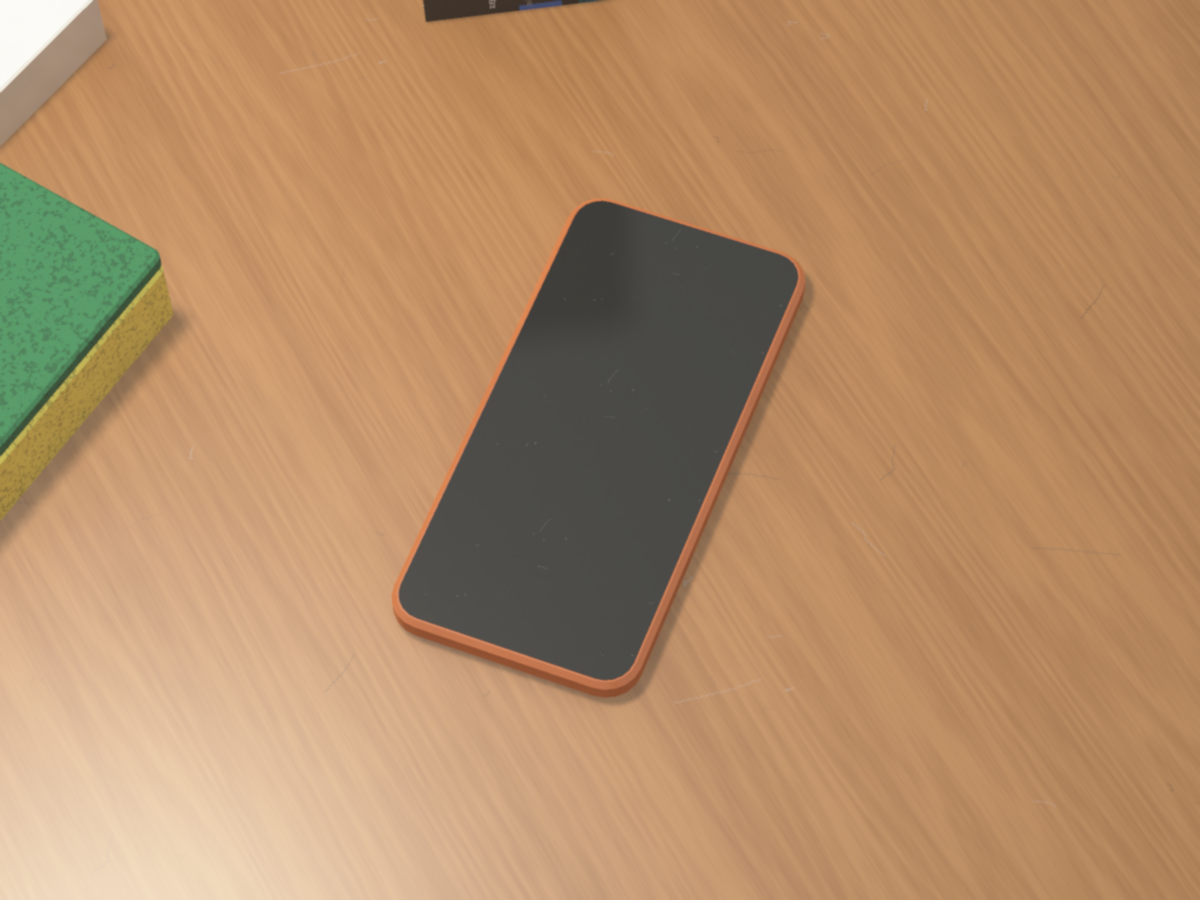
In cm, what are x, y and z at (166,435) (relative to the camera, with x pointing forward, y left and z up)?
(103.3, 12.5, 0.4)

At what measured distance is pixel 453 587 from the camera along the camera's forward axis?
99.6cm

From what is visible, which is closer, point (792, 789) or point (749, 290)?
point (792, 789)

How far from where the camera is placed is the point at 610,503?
1.009 meters

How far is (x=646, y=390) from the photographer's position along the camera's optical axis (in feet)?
3.370

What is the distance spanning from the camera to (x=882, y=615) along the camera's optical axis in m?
0.998

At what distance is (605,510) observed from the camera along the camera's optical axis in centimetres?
100.7

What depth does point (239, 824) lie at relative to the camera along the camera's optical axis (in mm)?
970

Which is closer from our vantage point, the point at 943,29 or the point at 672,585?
the point at 672,585

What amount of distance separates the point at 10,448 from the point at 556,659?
165 millimetres

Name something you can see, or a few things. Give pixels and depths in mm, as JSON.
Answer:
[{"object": "phone", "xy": [600, 448], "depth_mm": 1018}]

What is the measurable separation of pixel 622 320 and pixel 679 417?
0.037m

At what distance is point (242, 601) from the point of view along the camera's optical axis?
3.297ft

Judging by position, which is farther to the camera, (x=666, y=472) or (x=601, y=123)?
(x=601, y=123)

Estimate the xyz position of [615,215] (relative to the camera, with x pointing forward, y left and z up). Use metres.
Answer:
(1.058, -0.005, 0.069)

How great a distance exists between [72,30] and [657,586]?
258mm

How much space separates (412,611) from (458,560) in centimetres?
2.0

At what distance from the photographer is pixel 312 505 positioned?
1.020 m
